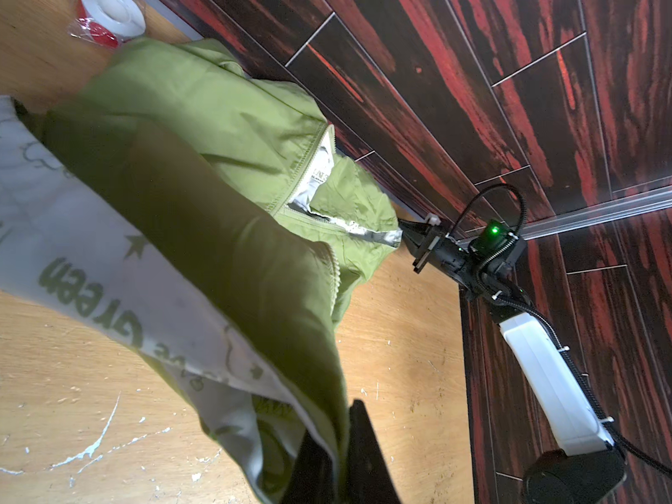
Please report the distance between the lens and the surface at (x=609, y=366). In cm, please.
=> 61.4
What's the camera depth reading for the surface at (x=482, y=212)? In cm, please.
=> 76.1
So how far away from us is the surface at (x=114, y=410) in this picture? In cm, please.
=> 24.9
Can you tell how far the surface at (x=143, y=411) is from the camera? In cm, please.
=> 26.4
Which is nearest the camera out of the surface at (x=319, y=25) and the surface at (x=632, y=400)?
=> surface at (x=319, y=25)
Kindly provide the distance between the surface at (x=609, y=366) and the surface at (x=114, y=410). In cm, please.
=> 88.5
Say the depth of the surface at (x=266, y=122). In cm, please.
=> 33.7
